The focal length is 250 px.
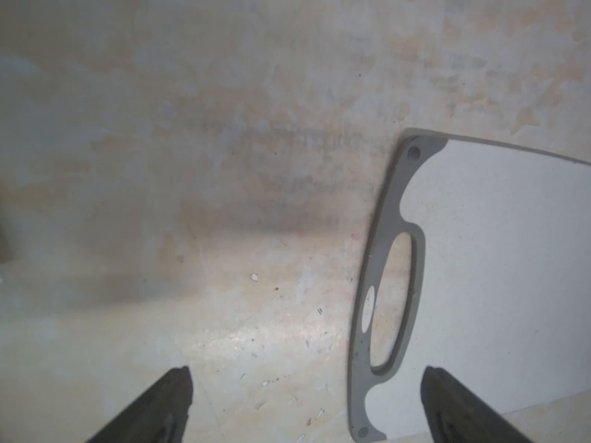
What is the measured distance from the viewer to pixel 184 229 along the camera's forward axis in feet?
0.374

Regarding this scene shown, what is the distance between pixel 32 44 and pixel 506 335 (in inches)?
12.93

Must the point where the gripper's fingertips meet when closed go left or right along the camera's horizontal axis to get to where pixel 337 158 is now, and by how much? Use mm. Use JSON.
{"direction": "right", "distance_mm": 21}

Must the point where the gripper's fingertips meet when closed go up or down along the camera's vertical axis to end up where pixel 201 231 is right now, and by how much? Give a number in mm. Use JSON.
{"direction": "up", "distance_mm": 49}

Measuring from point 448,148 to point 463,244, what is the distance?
64 mm

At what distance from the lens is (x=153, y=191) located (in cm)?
10.7

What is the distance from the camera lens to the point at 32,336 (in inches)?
4.07

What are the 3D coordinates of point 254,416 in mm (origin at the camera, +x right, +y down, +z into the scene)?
(-24, 109, 144)

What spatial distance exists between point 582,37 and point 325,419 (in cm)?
29.3

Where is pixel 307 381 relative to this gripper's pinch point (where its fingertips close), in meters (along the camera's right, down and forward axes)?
(0.007, 0.039, 0.057)

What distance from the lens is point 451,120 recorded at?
14.8 centimetres

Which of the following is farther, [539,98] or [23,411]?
[539,98]

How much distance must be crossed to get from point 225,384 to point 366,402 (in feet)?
0.328

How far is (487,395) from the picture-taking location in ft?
0.698

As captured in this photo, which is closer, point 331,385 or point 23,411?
point 23,411

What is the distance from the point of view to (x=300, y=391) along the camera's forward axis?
5.92 inches

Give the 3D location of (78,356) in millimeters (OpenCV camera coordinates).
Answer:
(-97, 57, 110)

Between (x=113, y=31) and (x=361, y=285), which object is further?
(x=361, y=285)

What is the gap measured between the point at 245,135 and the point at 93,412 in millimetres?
143

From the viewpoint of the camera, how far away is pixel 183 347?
0.123 metres

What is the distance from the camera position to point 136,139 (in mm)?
103

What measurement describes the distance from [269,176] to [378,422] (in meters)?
0.183

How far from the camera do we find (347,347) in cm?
15.5

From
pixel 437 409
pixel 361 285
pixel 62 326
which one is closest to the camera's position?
pixel 437 409

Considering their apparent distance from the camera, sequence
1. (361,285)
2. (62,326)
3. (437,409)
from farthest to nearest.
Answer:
(361,285)
(62,326)
(437,409)

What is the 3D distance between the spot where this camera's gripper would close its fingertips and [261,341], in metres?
0.048

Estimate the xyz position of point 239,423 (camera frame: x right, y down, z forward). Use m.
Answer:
(-0.033, 0.110, 0.141)
